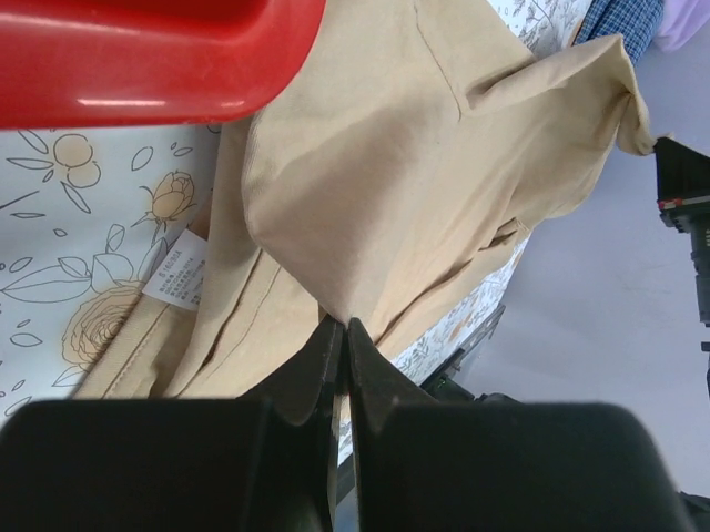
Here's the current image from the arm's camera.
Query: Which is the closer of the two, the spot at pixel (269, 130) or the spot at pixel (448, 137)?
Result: The spot at pixel (269, 130)
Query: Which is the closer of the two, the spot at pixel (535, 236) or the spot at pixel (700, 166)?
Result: The spot at pixel (700, 166)
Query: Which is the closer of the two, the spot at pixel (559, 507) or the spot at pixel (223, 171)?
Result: The spot at pixel (559, 507)
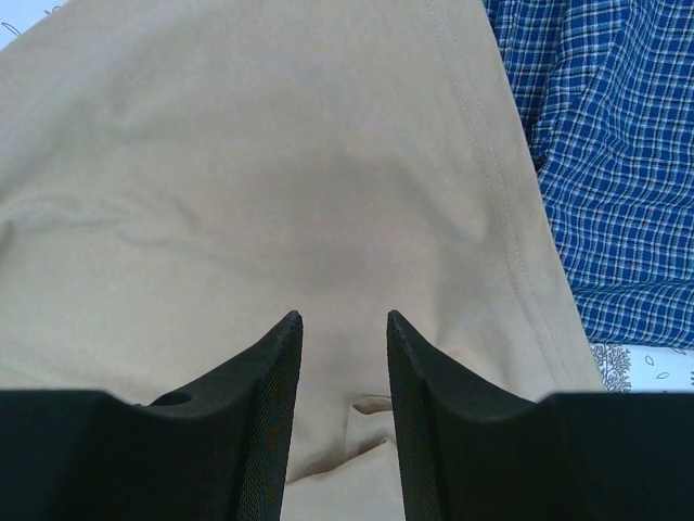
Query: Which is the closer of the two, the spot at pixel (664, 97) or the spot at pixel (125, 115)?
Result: The spot at pixel (664, 97)
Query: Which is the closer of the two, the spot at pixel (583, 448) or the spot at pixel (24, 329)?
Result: The spot at pixel (583, 448)
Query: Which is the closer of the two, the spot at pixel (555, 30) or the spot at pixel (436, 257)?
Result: The spot at pixel (555, 30)
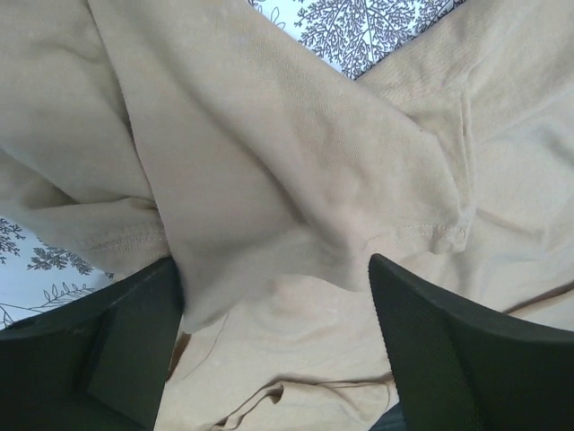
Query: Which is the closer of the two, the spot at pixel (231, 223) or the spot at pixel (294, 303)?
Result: The spot at pixel (231, 223)
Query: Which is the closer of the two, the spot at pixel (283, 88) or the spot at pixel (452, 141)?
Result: The spot at pixel (283, 88)
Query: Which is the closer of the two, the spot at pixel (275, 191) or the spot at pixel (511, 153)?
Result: The spot at pixel (275, 191)
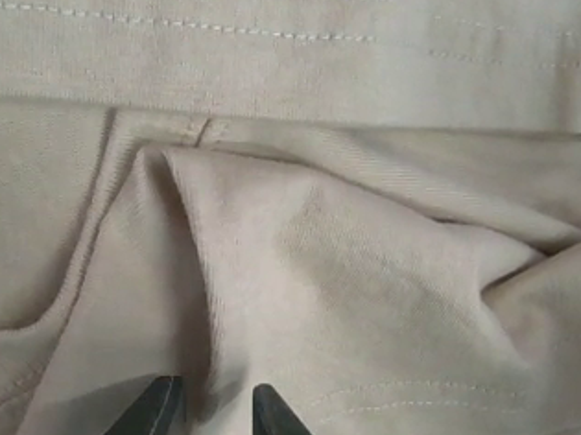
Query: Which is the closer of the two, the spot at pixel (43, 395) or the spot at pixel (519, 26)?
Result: The spot at pixel (43, 395)
